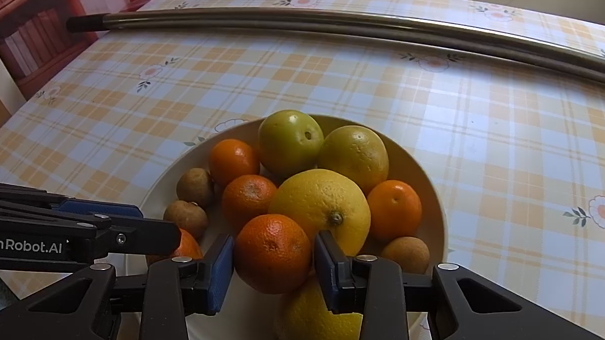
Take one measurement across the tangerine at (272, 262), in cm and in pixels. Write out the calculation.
Real span ≈ 3.1 cm
Edges: (271, 294), (274, 214)
Span in the image = √((274 - 271)² + (294 - 214)²) = 80 px
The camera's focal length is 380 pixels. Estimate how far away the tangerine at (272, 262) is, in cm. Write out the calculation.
Depth = focal length · real span / span in the image = 380 · 3.1 / 80 = 14.7 cm
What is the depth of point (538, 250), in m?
0.19
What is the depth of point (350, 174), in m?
0.22
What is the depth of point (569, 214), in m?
0.20
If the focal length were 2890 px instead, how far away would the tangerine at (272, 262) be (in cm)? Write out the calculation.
Depth = focal length · real span / span in the image = 2890 · 3.1 / 80 = 112.0 cm
